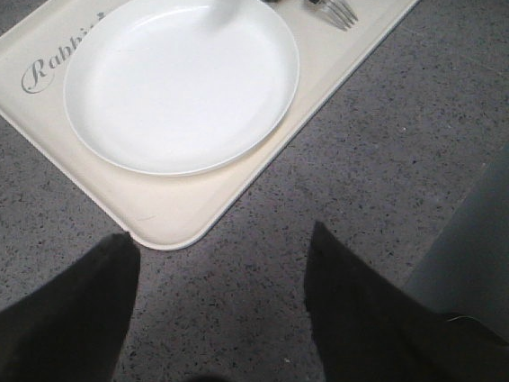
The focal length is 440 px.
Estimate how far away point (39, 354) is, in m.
0.07
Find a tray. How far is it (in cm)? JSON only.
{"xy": [168, 212], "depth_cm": 30.8}
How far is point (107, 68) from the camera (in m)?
0.37
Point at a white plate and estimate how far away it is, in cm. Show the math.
Pixel: (182, 80)
Endpoints: (65, 80), (297, 80)
Apparent size = 297 - 65 = 232 px
Real size ≈ 18.4 cm
Distance = focal length × real size / apparent size = 440 × 18.4 / 232 = 34.9 cm
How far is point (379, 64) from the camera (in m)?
0.35
